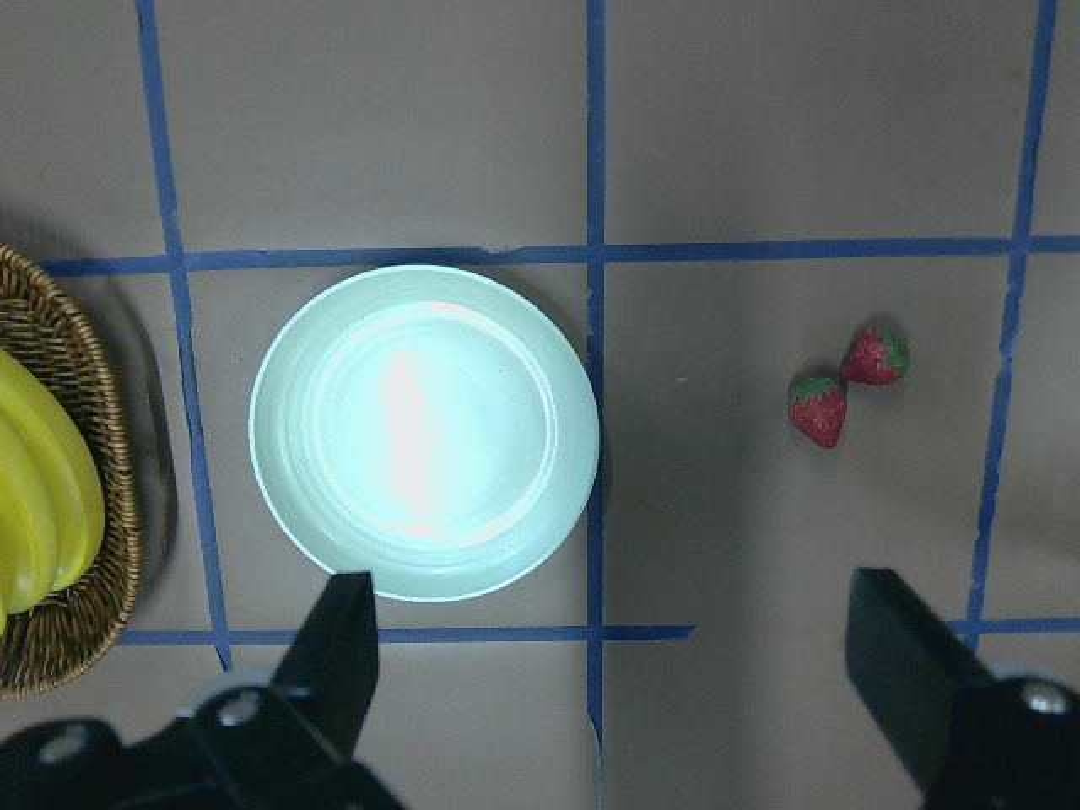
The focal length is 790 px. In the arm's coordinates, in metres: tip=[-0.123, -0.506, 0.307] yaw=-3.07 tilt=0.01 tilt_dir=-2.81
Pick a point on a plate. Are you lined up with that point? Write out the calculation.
Plate: pixel (426, 426)
Where the gripper would land: (578, 367)
Gap right in the image ~ -0.090 m
Gap up in the image ~ -0.036 m
Image right, in the arm's axes = (cos(yaw), sin(yaw)) = (cos(-3.07), sin(-3.07)) = (-0.997, -0.072)
Image up, in the arm's axes = (-sin(yaw), cos(yaw)) = (0.072, -0.997)
Move = gap right * image right + gap up * image up = -0.090 * (-0.997, -0.072) + (-0.036) * (0.072, -0.997) = (0.087, 0.042) m
New position = tip + move = (-0.123, -0.506) + (0.087, 0.042) = (-0.036, -0.464) m
Length of the move = sqrt(0.087**2 + 0.042**2) = 0.097 m
Lined up (within 0.02 m)? 0.097 >= 0.02, so no
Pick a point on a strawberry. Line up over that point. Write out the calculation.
Strawberry: pixel (815, 400)
Where the gripper would land: (578, 367)
Gap right in the image ~ 0.131 m
Gap up in the image ~ -0.020 m
Image right, in the arm's axes = (cos(yaw), sin(yaw)) = (cos(-3.07), sin(-3.07)) = (-0.997, -0.072)
Image up, in the arm's axes = (-sin(yaw), cos(yaw)) = (0.072, -0.997)
Move = gap right * image right + gap up * image up = 0.131 * (-0.997, -0.072) + (-0.020) * (0.072, -0.997) = (-0.132, 0.011) m
New position = tip + move = (-0.123, -0.506) + (-0.132, 0.011) = (-0.255, -0.495) m
Length of the move = sqrt((-0.132)**2 + 0.011**2) = 0.132 m
Lined up before the move (within 0.02 m)? 0.132 >= 0.02, so no
